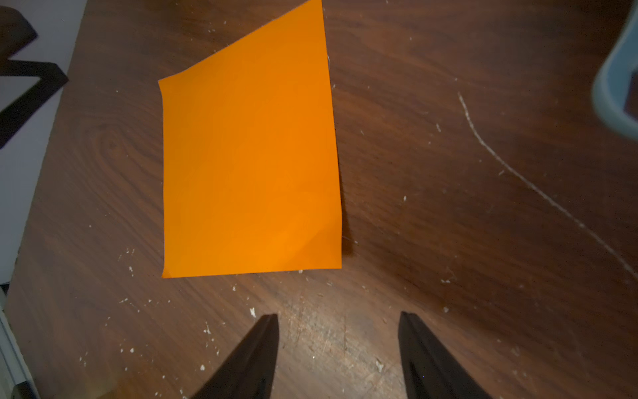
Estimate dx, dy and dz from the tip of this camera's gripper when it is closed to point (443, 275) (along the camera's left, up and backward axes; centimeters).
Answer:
(-6.4, 1.2, -3.0)

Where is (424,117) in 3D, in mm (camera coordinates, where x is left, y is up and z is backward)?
(-59, 47, -138)

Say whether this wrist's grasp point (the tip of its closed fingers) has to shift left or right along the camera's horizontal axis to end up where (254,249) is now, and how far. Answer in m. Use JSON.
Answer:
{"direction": "left", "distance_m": 0.059}

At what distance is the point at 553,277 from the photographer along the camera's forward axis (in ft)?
0.353

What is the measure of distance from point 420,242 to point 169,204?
9.25 inches

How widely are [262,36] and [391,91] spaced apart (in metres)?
0.132

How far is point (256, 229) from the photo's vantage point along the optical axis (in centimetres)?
18.0

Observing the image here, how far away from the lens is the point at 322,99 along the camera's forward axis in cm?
16.8

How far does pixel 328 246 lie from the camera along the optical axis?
15.2 cm

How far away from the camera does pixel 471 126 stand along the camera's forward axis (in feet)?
0.419

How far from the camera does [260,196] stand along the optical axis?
0.596 feet

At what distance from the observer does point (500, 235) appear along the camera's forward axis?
0.385ft

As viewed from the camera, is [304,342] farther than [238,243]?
No

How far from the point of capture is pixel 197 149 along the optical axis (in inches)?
8.55

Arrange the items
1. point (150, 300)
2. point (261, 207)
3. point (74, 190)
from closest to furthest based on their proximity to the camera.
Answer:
point (261, 207)
point (150, 300)
point (74, 190)

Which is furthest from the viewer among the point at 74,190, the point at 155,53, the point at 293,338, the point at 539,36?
the point at 74,190

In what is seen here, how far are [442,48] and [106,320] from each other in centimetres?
39.5

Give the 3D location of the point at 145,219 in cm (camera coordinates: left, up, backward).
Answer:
(19.7, -2.0, -23.9)

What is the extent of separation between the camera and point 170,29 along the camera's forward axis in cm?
25.8

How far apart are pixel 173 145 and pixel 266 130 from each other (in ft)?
0.396

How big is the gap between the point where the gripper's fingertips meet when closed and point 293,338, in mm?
78

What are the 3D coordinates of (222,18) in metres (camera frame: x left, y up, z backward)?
(0.106, 0.170, -0.223)

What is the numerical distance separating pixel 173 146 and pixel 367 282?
231mm

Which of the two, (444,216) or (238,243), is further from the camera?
(238,243)

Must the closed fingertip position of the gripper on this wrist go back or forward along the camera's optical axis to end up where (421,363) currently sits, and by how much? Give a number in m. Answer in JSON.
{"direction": "back", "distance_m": 0.022}

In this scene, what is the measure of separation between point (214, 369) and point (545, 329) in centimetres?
22.2
